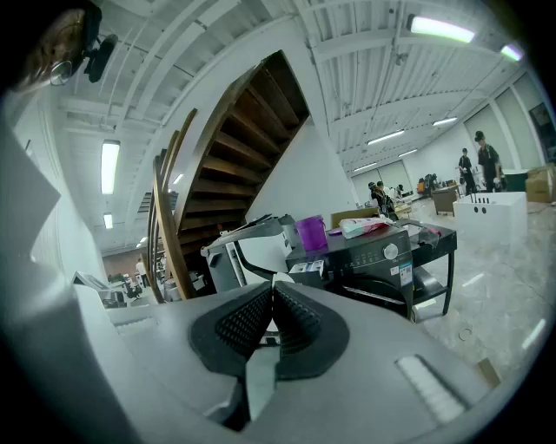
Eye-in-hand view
For the surface at (241,242) versus the surface at (293,177), the deeper object is the surface at (293,177).
For the surface at (204,198) versus the surface at (179,204), the deeper object is the surface at (204,198).
For the surface at (173,223) versus the surface at (380,278), the deeper object is the surface at (173,223).
The surface at (293,177) and the surface at (241,242) sit about 1.48 meters from each other.
